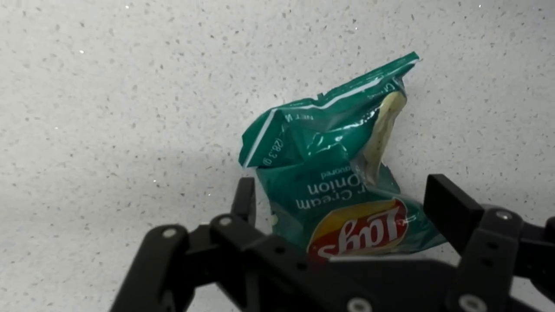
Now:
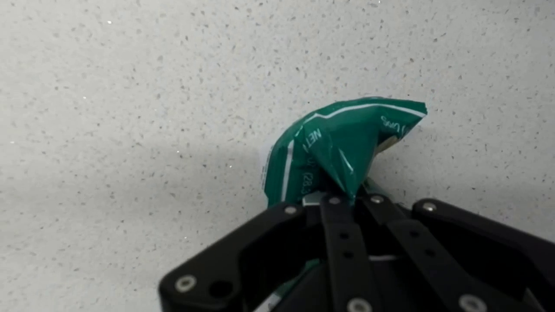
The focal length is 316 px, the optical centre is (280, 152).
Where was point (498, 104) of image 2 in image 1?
[477, 127]
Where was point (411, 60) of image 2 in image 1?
hidden
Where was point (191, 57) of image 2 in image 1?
[167, 86]
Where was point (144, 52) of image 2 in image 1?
[117, 81]
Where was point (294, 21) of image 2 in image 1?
[271, 49]
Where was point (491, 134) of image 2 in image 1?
[472, 157]
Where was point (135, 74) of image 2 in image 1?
[109, 104]
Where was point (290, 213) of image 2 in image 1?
on the gripper
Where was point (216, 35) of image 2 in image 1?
[191, 64]
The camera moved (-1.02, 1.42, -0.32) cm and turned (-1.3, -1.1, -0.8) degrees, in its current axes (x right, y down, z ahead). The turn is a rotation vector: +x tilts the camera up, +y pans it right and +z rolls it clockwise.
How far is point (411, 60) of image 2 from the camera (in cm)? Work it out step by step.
In image 1: hidden, so can't triangulate
Depth ≈ 21.8 cm
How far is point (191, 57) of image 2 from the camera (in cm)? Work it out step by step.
In image 1: (167, 86)
Lens distortion: small
Without the rotation = (167, 86) rotated by (1.3, 1.1, 0.8) degrees = (174, 77)
Disparity in y = 77 − 57 = 20 px
Pixels from centre = 77 − 152 = -75 px
Depth = (focal length × move down − pixels from centre × move ahead) / disparity = (316 × 1.42 − (-75) × (-0.32)) / 20 = (448.72 − 24) / 20 = 424.72 / 20 = 21.2 cm
